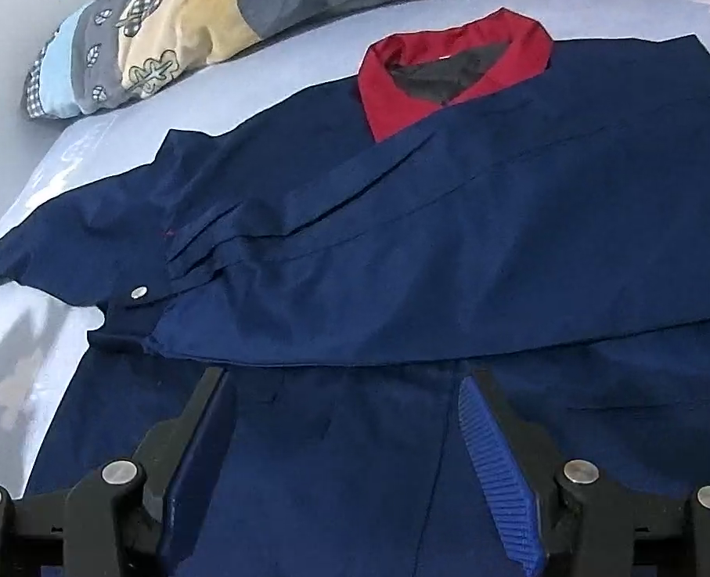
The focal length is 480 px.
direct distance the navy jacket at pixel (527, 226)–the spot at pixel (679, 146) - 5 inches.
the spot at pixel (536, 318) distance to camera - 9 inches.
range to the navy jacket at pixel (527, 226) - 10 inches.
